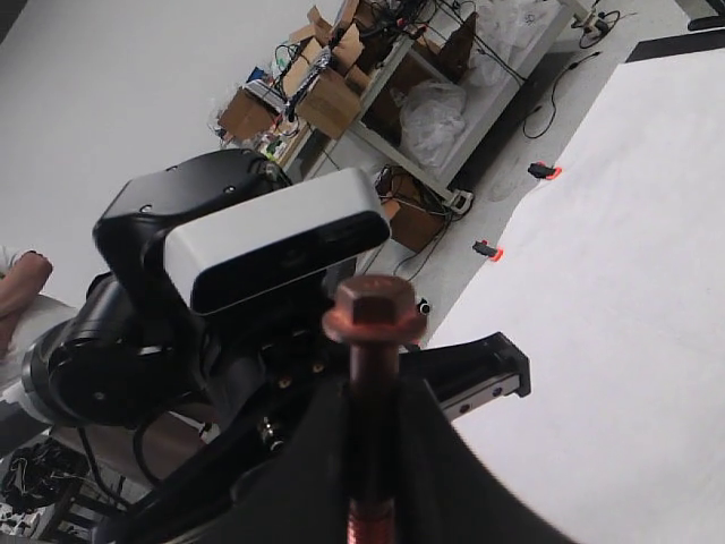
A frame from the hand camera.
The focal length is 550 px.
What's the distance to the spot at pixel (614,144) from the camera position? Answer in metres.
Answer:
0.625 m
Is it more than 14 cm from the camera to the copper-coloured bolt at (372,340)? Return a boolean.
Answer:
false
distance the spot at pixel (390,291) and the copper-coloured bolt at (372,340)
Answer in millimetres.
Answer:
9 mm
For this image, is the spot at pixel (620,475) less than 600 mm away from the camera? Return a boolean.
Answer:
true
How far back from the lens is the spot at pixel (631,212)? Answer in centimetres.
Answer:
54.7 cm
